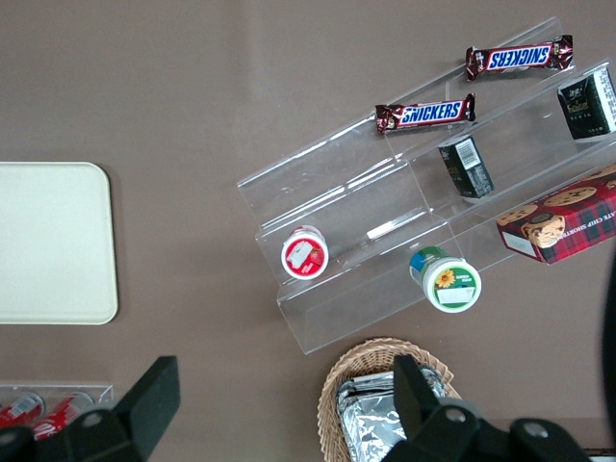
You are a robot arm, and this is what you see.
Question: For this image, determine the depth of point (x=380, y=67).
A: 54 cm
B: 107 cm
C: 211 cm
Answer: A

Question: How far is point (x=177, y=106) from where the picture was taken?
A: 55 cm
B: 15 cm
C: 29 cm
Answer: A

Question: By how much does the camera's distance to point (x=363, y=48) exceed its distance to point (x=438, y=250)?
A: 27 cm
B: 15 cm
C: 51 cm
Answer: B

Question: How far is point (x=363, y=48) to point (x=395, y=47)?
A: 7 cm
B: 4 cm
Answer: B

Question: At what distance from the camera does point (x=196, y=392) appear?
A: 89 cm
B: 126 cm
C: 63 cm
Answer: C

